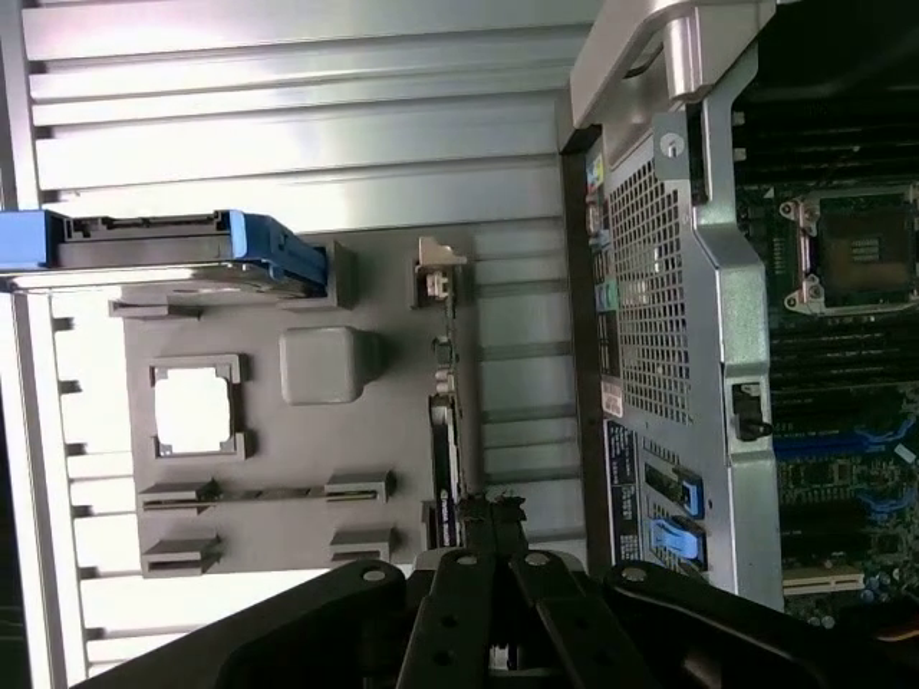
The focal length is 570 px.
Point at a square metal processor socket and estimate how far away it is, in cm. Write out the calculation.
Position in the image: (196, 416)
Endpoints: (195, 356), (200, 456)
Size in the image = sqrt((200 - 195)**2 + (456 - 356)**2) = 100 px
Physical size ~ 6.1 cm
Distance = focal length * physical size / size in the image = 570 * 6.1 / 100 = 34.8 cm
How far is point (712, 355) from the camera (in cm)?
19.7
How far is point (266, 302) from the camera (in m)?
0.337
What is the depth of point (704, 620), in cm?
9.0
